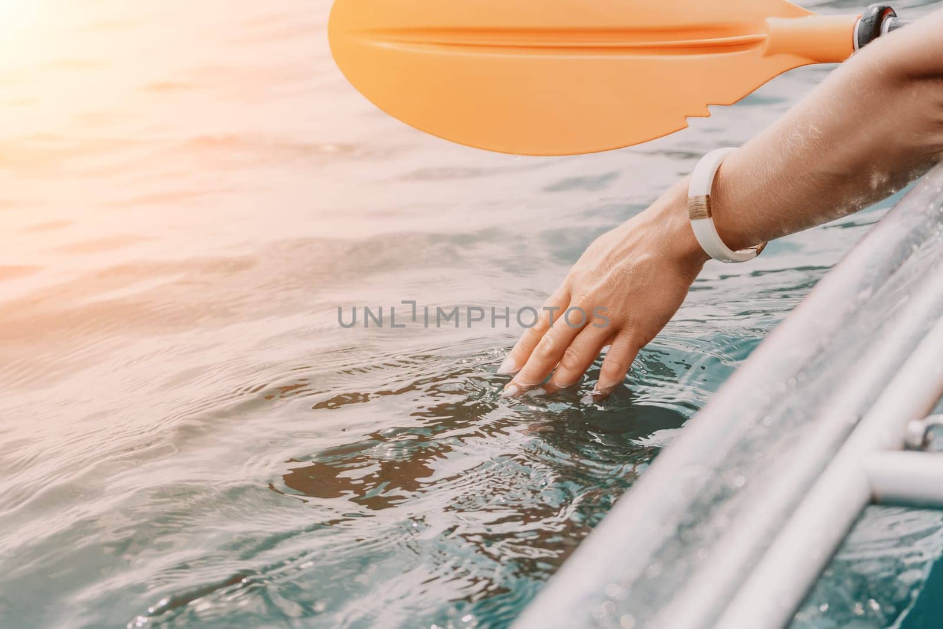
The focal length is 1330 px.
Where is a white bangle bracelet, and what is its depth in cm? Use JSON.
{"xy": [705, 210], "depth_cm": 82.4}
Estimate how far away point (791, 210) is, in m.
0.799
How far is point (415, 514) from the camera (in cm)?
81.2
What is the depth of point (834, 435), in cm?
54.9
